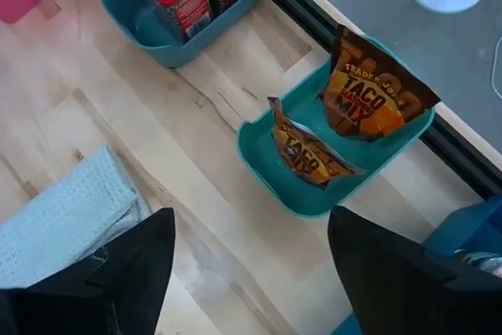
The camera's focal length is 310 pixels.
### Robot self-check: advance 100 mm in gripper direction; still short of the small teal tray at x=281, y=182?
yes

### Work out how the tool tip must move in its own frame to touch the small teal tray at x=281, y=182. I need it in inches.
1.6 in right / 2.6 in down / 7.7 in forward

